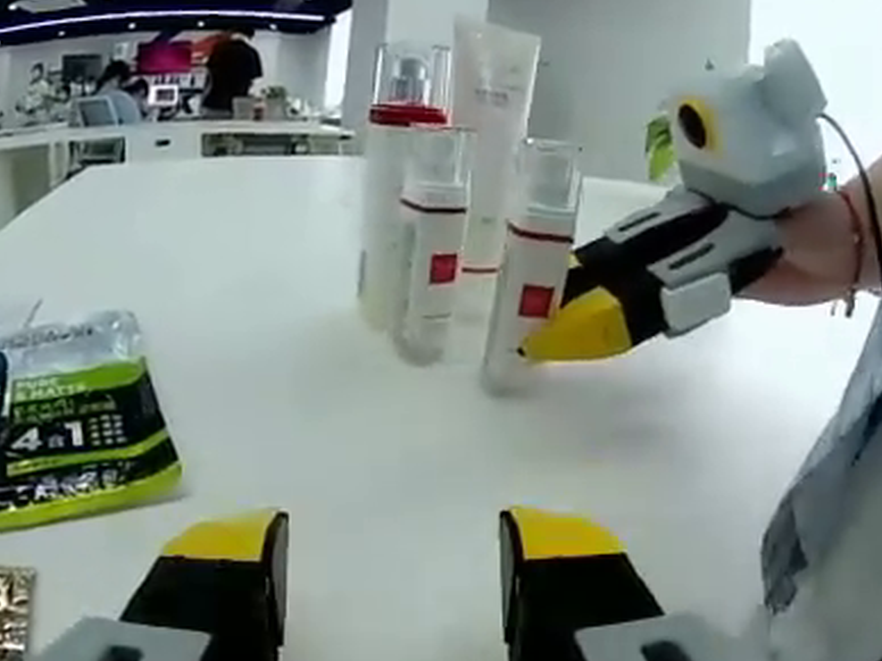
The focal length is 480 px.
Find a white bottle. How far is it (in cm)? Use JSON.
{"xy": [548, 166], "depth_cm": 18.5}
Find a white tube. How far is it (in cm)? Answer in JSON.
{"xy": [496, 57], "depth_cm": 26.0}
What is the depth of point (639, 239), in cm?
22.4
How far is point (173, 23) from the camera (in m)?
4.67
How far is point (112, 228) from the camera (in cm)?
43.3
